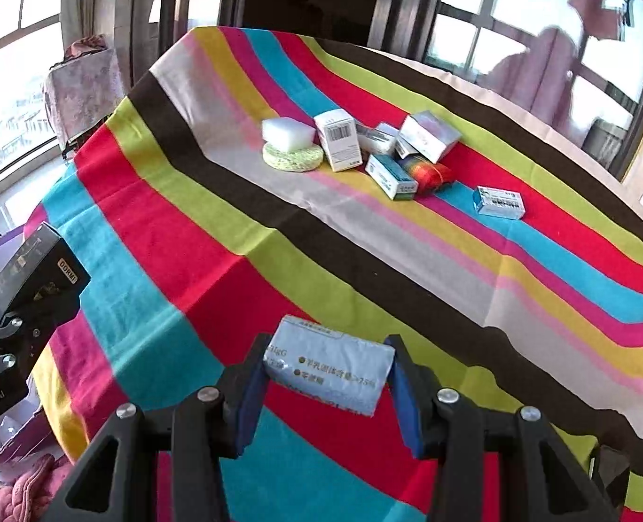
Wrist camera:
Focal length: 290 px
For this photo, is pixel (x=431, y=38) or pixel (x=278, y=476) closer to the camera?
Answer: Pixel (x=278, y=476), by the look of it.
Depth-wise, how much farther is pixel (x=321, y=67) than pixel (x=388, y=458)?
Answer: That's about 32.3 centimetres.
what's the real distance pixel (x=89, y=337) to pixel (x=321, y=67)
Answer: approx 54.5 centimetres
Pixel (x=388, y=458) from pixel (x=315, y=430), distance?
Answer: That's roughly 4.7 centimetres.
